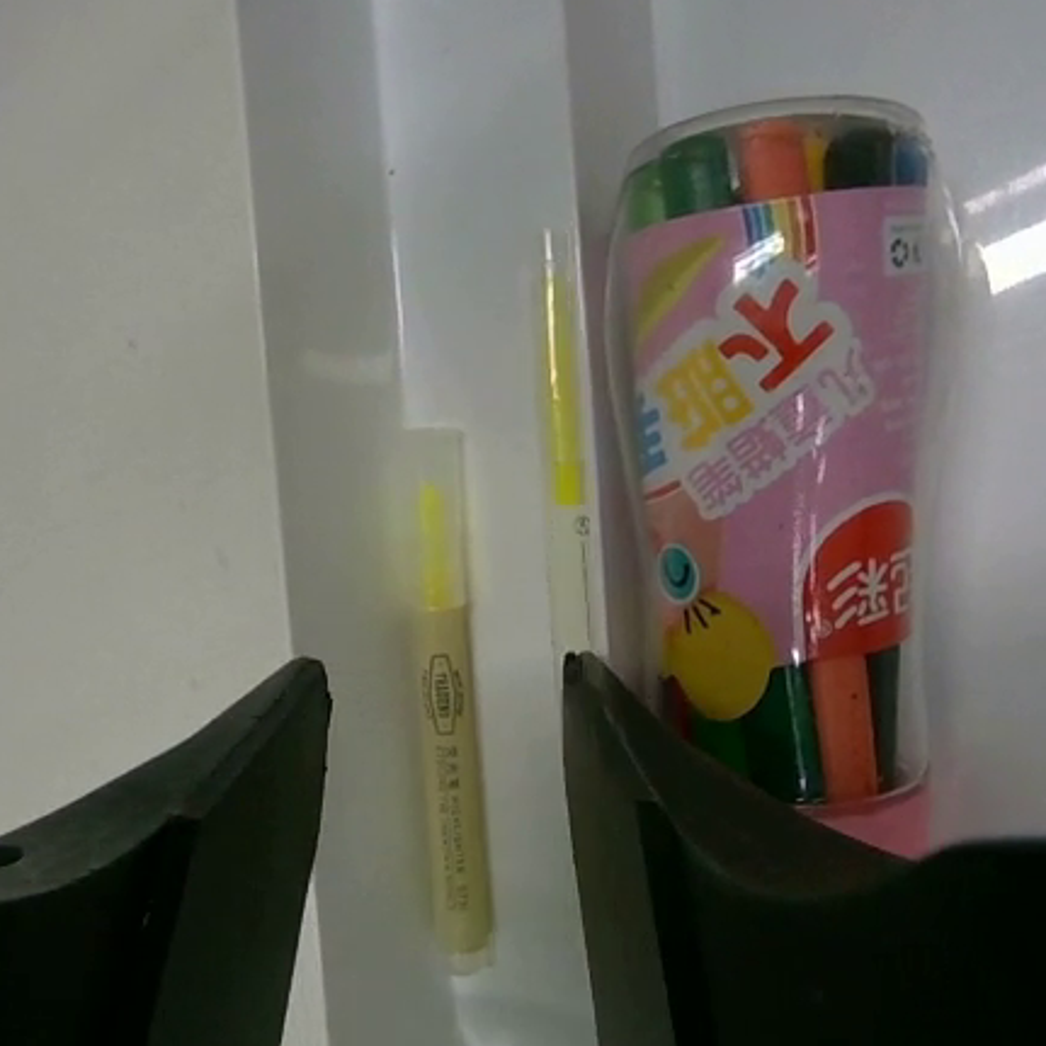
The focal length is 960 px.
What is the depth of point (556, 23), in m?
0.186
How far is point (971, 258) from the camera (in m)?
0.150
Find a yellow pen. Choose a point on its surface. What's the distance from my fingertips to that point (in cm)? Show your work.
Where the fingertips would meet: pixel (444, 675), depth ≈ 14.9 cm
Yellow pen: pixel (450, 724), depth ≈ 20.4 cm
Ahead = object depth − fingertip depth = 20.4 − 14.9 = 5.5 cm
Right of the fingertips ≈ -0.1 cm
Down from the fingertips ≈ 1.8 cm
Distance = √(ahead² + right² + down²) = √(5.5² + (-0.1)² + 1.8²) = 5.8 cm
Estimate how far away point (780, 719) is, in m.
0.130
